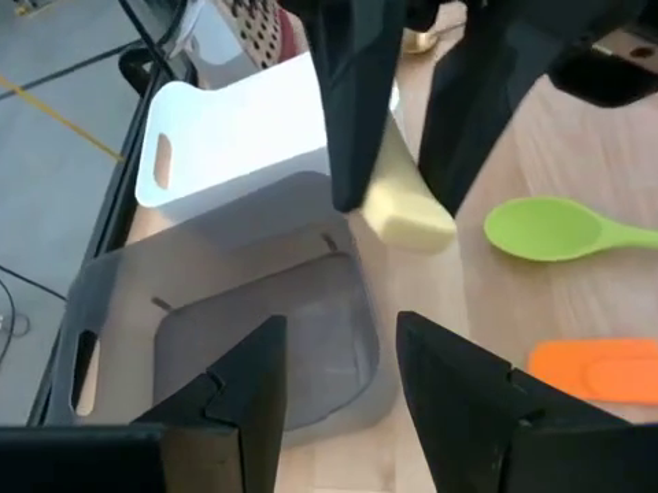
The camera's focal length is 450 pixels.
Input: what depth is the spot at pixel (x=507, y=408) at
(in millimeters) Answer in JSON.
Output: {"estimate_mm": 63}
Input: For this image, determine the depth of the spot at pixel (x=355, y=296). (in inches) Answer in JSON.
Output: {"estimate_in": 11.9}
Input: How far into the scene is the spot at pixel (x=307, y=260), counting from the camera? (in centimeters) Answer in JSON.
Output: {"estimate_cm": 32.9}
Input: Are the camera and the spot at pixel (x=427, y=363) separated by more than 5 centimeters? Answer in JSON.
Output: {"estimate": true}
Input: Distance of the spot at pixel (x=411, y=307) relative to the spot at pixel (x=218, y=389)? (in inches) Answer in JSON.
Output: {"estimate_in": 9.0}
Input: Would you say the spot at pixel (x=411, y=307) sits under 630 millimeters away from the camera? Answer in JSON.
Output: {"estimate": true}
